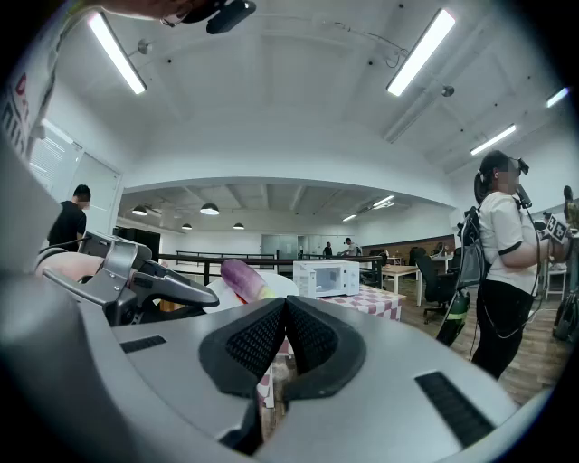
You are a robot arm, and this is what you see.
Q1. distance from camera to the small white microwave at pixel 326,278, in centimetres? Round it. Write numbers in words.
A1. one hundred twenty-one centimetres

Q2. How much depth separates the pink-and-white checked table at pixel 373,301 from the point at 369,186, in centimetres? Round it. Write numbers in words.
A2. one hundred forty-seven centimetres

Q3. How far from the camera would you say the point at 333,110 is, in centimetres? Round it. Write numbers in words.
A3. two hundred eleven centimetres

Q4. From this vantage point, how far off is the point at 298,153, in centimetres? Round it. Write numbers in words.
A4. two hundred thirteen centimetres

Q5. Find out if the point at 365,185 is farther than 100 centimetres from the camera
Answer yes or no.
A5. yes

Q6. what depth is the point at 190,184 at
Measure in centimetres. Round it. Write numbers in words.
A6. two hundred two centimetres

